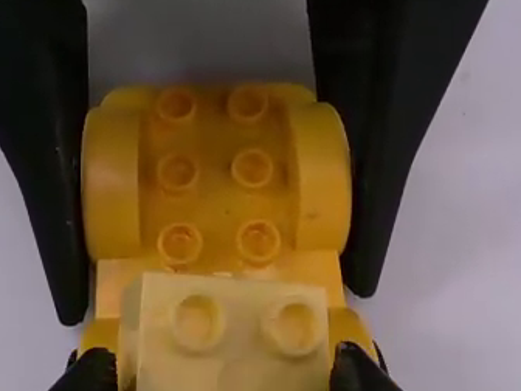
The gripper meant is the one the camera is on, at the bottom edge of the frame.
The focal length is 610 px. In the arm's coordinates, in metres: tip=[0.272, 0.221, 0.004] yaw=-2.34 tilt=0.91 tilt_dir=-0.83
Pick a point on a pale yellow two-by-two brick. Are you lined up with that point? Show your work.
Pale yellow two-by-two brick: at (239, 376)
Where the gripper would land if lowered straight down: (223, 380)
Gap right in the picture ≈ 0.001 m
Gap up in the picture ≈ 0.000 m
Picture right, in the arm's axes = (cos(yaw), sin(yaw)) = (cos(-2.34), sin(-2.34)) = (-0.696, -0.718)
Picture up, in the arm's axes = (-sin(yaw), cos(yaw)) = (0.718, -0.696)
Move = gap right × picture right + gap up × picture up = 0.001 × (-0.696, -0.718) + 0.000 × (0.718, -0.696) = (-0.001, -0.001) m
Goal = tip + move = (0.272, 0.221) + (-0.001, -0.001) = (0.271, 0.220) m
Distance to move = √((-0.001)² + (-0.001)²) = 0.001 m
Lined up (within 0.02 m)? 0.001 < 0.02, so yes
